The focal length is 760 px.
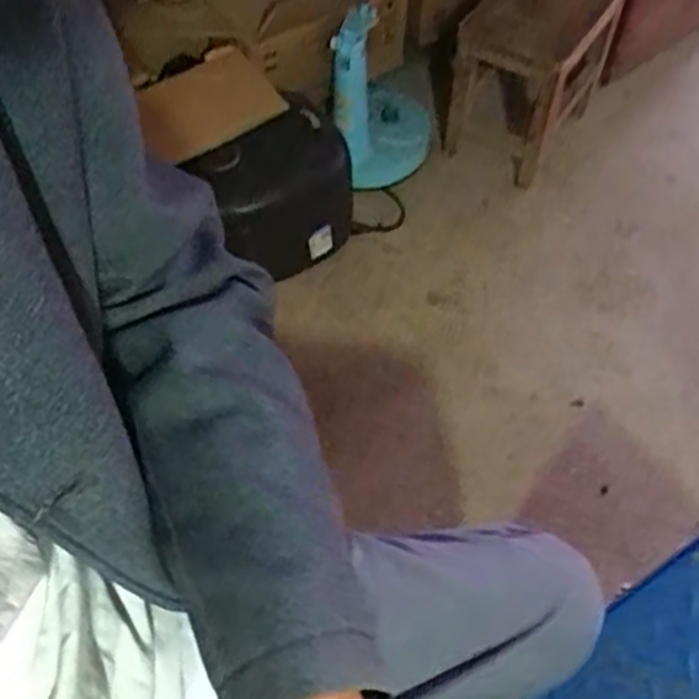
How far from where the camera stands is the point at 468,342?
3.844 feet

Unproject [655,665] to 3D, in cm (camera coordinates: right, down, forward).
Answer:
(28.1, 29.0, 69.8)

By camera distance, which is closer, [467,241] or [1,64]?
[1,64]

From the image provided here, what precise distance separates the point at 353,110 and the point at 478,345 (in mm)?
409

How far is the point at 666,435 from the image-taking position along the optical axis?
1.111 metres

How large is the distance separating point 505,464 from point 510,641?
678 mm

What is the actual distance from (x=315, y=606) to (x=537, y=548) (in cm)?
26.6

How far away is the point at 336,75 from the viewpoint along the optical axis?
1.136 m

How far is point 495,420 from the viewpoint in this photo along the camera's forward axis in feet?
3.723

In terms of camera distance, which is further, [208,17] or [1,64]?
[208,17]

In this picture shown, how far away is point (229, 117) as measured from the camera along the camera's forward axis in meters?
1.090

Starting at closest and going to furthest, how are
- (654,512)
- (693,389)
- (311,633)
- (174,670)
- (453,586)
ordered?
1. (311,633)
2. (174,670)
3. (453,586)
4. (654,512)
5. (693,389)

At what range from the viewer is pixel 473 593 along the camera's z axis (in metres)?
0.455

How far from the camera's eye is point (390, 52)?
3.886 ft

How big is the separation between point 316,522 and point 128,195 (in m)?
0.155

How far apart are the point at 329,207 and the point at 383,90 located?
268 millimetres

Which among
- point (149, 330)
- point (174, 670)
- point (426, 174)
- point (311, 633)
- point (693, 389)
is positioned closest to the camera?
point (311, 633)

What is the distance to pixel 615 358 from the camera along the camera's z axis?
3.929 ft

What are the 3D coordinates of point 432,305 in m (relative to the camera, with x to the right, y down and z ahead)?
(0.128, -0.067, 1.177)

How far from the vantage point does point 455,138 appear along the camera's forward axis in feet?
4.203

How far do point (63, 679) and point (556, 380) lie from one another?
38.39 inches

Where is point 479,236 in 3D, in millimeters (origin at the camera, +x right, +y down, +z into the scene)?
(208, -180, 1221)

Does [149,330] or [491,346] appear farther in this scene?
[491,346]
